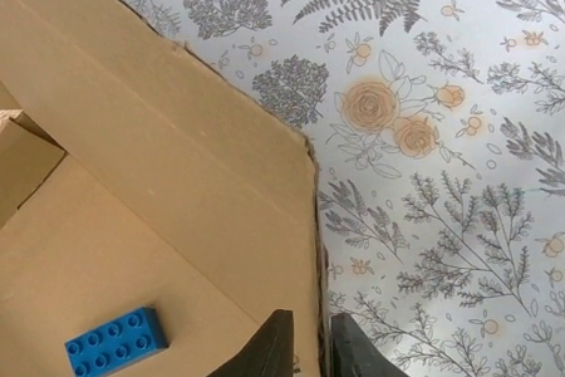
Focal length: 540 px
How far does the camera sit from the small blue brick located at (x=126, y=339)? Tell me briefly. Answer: Somewhere near 37.6cm.
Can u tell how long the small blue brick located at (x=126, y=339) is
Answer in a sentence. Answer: I make the small blue brick located at (x=126, y=339) about 6.8cm.
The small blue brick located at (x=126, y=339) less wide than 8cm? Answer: yes
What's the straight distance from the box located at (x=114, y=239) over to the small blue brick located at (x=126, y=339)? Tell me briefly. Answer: 7.9cm
